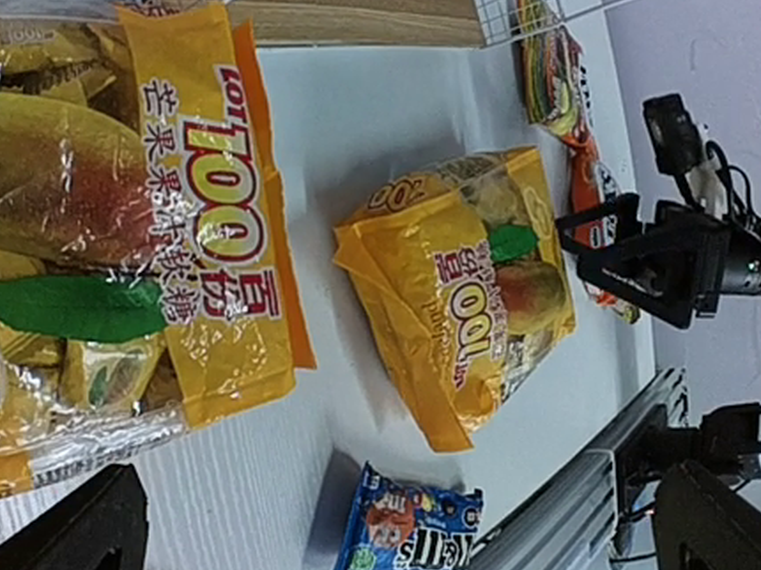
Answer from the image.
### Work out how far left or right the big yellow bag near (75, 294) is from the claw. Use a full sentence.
Compared with the fingertips, the big yellow bag near (75, 294) sits off to the side by 86mm left.

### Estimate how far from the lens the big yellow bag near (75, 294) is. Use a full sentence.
In camera coordinates, the big yellow bag near (75, 294) has a depth of 141mm.

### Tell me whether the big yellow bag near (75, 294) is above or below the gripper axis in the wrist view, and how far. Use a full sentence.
In the wrist camera image, the vertical offset of the big yellow bag near (75, 294) from the gripper's pointing line is 4mm up.

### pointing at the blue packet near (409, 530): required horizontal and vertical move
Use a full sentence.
To point right at the blue packet near (409, 530), I need to shift 4mm right and 193mm down.

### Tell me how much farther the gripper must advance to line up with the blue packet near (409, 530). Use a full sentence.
In the pointing direction, the distance still to close between the jaws and the blue packet near (409, 530) is 122mm.

